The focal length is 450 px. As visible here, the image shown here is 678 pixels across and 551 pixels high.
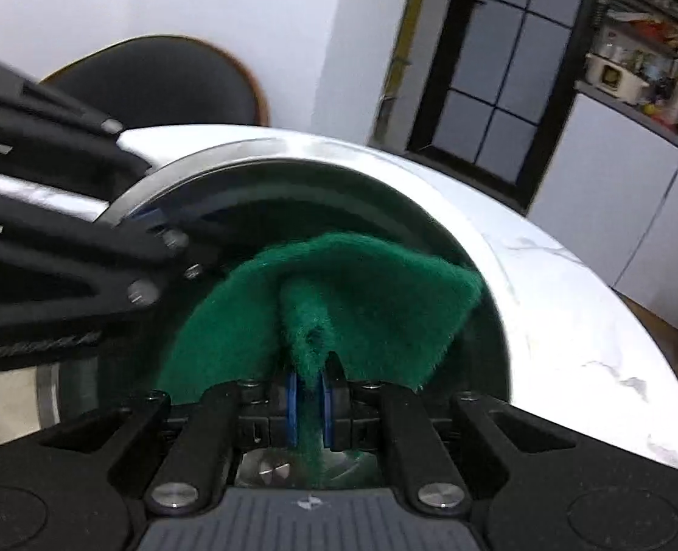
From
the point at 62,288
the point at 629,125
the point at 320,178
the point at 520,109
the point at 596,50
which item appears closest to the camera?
the point at 62,288

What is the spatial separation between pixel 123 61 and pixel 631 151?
1.670 metres

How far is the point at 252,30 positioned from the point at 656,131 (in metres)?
1.526

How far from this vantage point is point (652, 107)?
4.695 feet

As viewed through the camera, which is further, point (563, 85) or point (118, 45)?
point (563, 85)

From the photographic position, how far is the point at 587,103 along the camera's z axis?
55.70 inches

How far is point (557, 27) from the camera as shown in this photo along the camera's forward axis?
5.754 ft

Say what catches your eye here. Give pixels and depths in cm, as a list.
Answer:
- black chair (157, 81): 59.5 cm
- bowl (492, 307): 12.3 cm

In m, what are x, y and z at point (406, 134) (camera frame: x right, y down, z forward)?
(0.361, -0.741, 2.295)

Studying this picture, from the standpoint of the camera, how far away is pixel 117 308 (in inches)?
3.83

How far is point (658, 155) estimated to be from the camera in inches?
53.49

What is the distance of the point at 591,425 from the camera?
0.214 metres

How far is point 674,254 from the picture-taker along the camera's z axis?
1.478m

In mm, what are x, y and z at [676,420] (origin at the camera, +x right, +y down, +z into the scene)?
(233, 101, 235)

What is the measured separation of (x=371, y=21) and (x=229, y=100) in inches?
10.90

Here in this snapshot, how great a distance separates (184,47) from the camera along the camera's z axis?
1.946 ft

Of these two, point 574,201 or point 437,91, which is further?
point 437,91
